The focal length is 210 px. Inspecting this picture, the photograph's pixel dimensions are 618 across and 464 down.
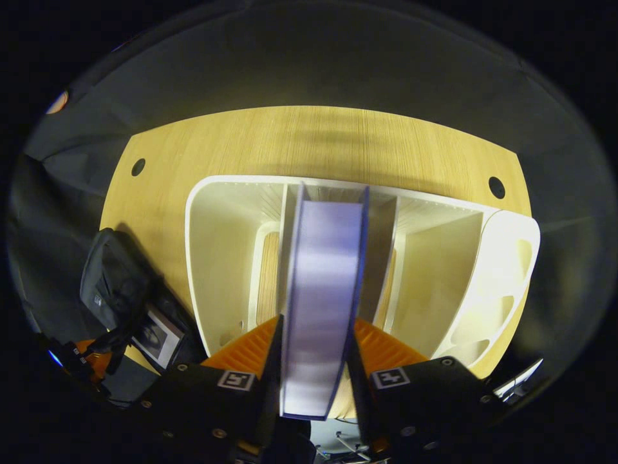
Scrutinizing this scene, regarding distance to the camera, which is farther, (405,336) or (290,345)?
(405,336)

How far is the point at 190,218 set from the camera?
15.4 centimetres

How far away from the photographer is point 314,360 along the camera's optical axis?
106mm

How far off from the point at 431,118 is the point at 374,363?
1.542ft

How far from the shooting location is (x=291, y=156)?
34.4 centimetres

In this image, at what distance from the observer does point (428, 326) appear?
180mm

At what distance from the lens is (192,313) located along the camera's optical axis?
1.055 feet

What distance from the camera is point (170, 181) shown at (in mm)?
365

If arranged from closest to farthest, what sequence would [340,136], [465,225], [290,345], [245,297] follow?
[290,345] → [465,225] → [245,297] → [340,136]

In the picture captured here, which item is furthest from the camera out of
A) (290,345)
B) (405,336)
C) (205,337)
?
(405,336)

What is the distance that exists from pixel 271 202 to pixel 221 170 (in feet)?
0.761

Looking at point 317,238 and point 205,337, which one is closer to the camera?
point 317,238

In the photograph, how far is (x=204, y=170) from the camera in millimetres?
359

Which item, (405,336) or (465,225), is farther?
(405,336)

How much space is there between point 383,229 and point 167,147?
0.524 meters

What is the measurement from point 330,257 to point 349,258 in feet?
0.035

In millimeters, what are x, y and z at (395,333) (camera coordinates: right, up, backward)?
(133, -174, -259)

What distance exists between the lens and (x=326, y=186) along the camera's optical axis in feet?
0.444

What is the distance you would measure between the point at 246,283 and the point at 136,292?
0.789ft

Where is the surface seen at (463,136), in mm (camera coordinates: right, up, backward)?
(345, 247, -316)

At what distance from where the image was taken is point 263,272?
12.24 inches

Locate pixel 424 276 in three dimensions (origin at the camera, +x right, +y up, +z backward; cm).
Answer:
(14.5, -6.3, -22.4)

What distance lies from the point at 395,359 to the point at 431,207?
127 millimetres
